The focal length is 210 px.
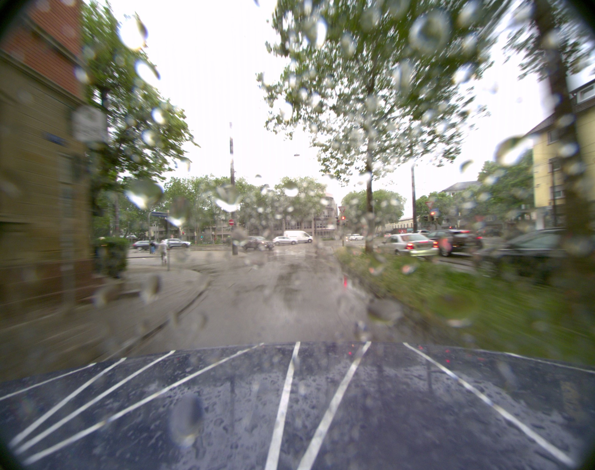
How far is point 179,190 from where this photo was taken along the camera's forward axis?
5525 centimetres

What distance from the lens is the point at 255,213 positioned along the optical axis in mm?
66143

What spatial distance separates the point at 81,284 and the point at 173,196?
6179 centimetres

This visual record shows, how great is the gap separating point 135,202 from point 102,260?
3375 inches

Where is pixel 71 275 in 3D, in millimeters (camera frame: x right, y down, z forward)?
(-4869, 825, 4477)

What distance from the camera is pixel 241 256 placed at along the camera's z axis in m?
17.6

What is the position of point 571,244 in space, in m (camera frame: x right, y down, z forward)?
(3.20, 0.08, 2.45)

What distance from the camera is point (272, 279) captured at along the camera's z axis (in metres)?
8.13

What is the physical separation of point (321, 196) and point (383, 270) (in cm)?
5353

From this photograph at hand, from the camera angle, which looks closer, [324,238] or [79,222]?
[79,222]

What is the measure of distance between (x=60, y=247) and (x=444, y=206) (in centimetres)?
7410

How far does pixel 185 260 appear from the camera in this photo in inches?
670

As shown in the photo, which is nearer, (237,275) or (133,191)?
(237,275)

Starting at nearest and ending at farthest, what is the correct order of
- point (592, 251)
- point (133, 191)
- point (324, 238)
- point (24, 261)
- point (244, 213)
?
point (592, 251) → point (24, 261) → point (133, 191) → point (244, 213) → point (324, 238)

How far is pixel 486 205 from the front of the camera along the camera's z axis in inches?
2255

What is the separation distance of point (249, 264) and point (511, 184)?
119ft

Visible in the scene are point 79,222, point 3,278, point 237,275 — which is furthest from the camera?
point 237,275

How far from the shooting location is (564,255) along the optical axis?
2503 millimetres

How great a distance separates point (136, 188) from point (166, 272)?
5.48 meters

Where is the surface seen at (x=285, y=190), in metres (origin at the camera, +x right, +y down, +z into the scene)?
(-3.89, -13.34, 60.07)

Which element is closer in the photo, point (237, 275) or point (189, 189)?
point (237, 275)

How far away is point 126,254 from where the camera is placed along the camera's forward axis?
26.0 ft

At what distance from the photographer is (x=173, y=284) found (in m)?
7.97
